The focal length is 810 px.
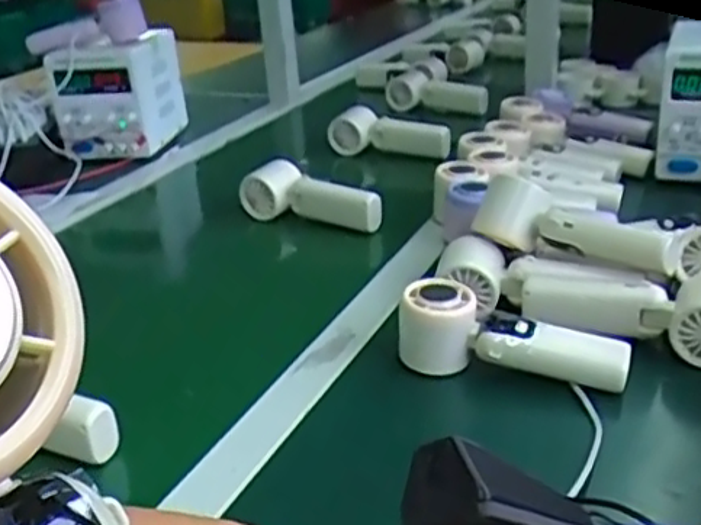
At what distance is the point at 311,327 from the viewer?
981 mm

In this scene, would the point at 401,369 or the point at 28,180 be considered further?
the point at 28,180

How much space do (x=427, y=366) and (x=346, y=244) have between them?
336mm

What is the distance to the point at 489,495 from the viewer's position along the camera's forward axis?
9.24 inches

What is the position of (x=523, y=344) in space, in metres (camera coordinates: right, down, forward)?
(0.122, 0.058, 0.570)

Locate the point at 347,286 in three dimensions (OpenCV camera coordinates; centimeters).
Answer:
(-0.3, 2.8, 95.2)

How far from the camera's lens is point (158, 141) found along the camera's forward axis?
1209 mm

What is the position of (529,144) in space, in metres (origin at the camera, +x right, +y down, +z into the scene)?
(0.221, -0.146, 1.000)

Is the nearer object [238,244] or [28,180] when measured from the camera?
[238,244]

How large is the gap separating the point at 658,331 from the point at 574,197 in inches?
10.53

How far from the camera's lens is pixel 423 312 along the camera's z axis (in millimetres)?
588

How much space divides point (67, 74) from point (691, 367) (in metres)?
0.91

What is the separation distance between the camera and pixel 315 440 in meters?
0.61

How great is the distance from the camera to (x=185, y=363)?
1023 millimetres

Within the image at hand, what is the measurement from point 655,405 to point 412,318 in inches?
7.10

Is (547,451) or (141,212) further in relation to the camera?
(141,212)

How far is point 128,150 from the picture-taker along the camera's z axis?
117.6 cm

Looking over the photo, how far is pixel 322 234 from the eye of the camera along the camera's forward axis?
0.92 metres

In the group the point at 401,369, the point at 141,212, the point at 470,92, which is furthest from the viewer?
the point at 470,92

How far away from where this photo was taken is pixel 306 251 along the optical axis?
3.060ft

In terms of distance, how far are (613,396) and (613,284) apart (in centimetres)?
9.6

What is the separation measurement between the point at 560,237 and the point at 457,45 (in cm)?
125.2

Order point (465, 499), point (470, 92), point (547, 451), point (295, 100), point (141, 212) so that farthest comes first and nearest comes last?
point (295, 100)
point (470, 92)
point (141, 212)
point (547, 451)
point (465, 499)
